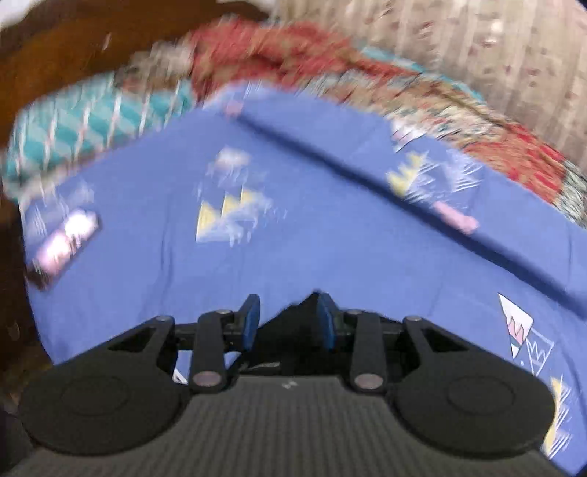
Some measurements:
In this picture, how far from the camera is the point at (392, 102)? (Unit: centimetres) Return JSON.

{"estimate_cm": 59.0}

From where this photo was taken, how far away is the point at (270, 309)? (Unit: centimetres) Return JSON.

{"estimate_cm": 30.4}

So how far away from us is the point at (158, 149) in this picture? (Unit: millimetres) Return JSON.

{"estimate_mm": 549}

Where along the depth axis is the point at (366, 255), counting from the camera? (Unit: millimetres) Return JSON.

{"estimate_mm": 378}

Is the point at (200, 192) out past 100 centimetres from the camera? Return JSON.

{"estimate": false}

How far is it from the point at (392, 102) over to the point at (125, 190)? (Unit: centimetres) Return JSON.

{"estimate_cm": 62.6}

